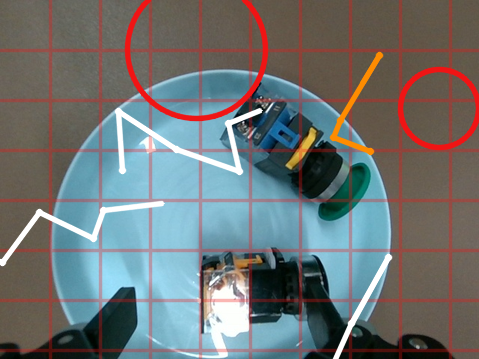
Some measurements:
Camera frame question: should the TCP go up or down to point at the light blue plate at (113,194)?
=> up
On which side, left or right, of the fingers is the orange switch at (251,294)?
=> right
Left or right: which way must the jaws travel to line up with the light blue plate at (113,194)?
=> left
